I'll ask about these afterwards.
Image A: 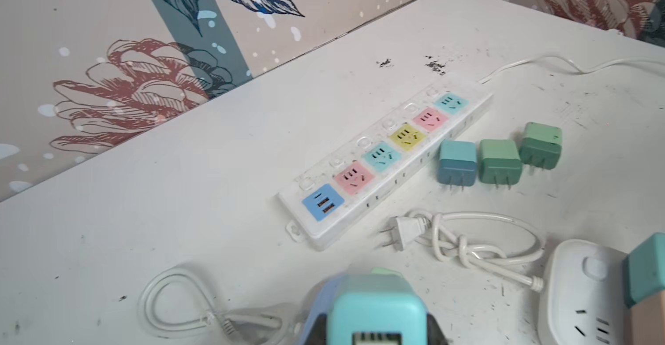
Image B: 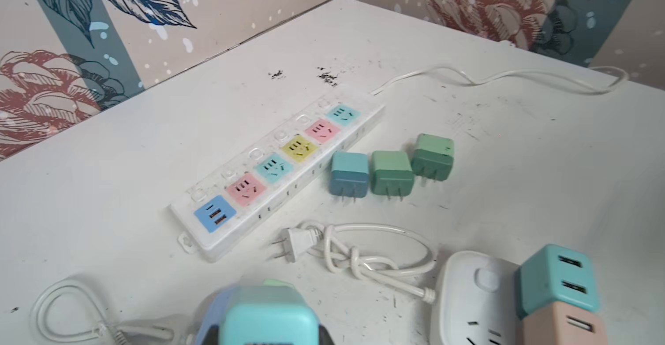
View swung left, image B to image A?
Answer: Yes
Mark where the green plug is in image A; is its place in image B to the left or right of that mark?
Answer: Left
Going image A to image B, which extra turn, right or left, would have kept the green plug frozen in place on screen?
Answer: Left
